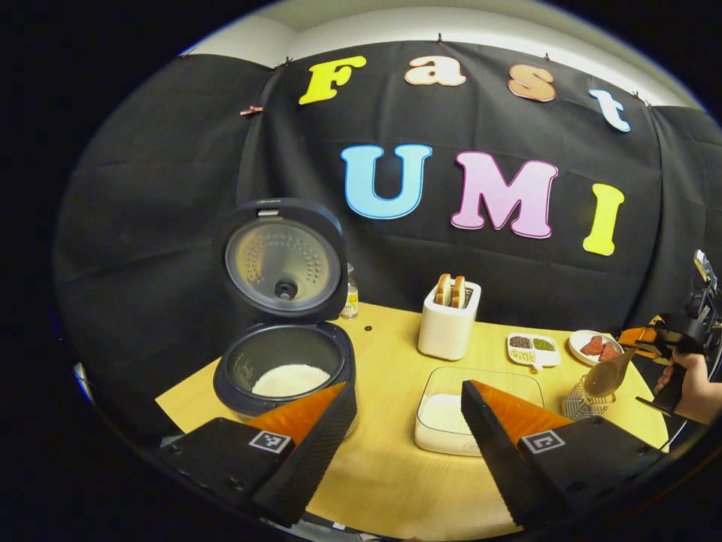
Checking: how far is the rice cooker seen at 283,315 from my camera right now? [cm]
44.3 centimetres

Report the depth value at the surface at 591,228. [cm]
53.3 centimetres

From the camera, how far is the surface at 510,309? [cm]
73.0 centimetres

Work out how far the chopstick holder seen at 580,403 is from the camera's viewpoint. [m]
0.223 metres

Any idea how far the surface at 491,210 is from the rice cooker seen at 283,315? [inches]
27.4 inches

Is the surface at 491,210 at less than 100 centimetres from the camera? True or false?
true

